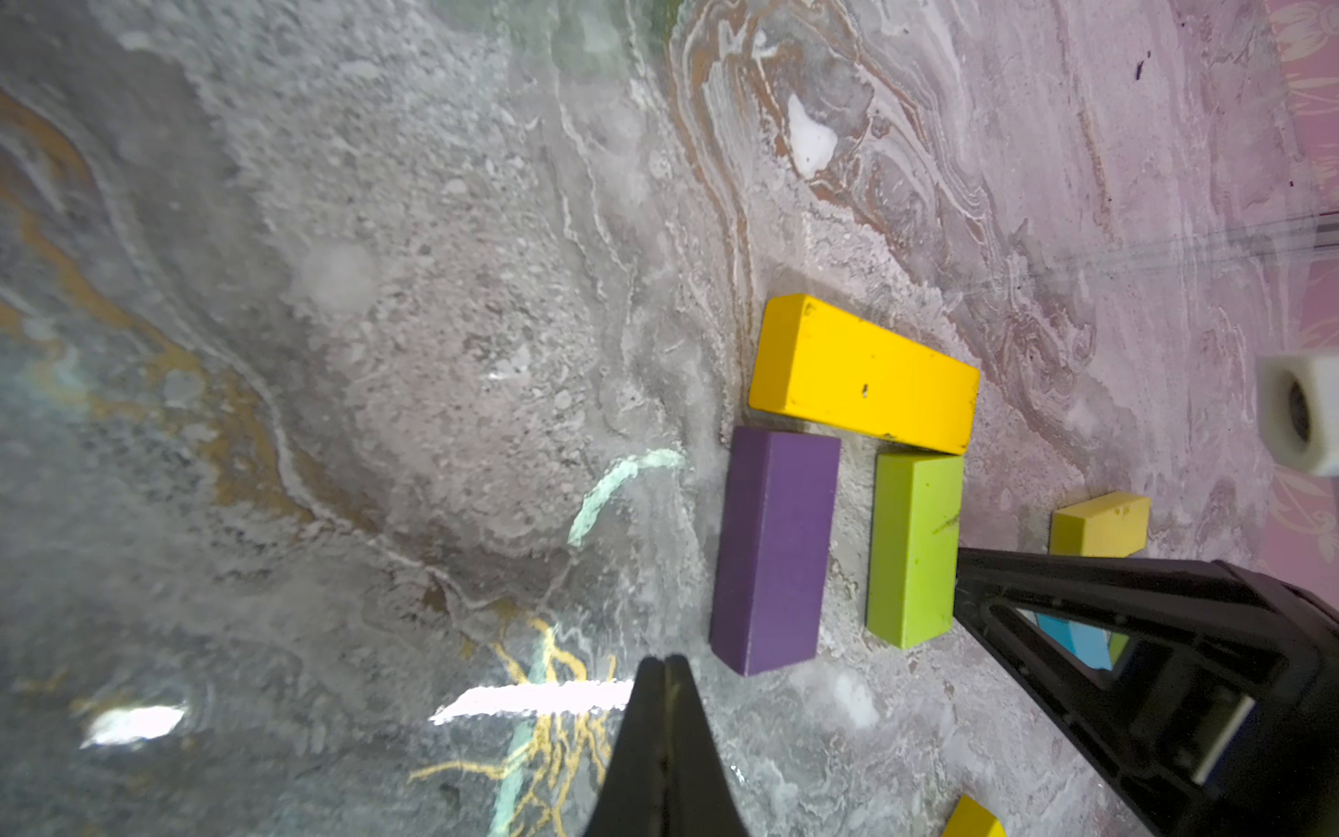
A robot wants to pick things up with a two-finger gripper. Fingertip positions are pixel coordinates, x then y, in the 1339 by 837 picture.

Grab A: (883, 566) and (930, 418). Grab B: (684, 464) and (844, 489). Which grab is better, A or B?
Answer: B

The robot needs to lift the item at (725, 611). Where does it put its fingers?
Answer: [[853, 502], [891, 275]]

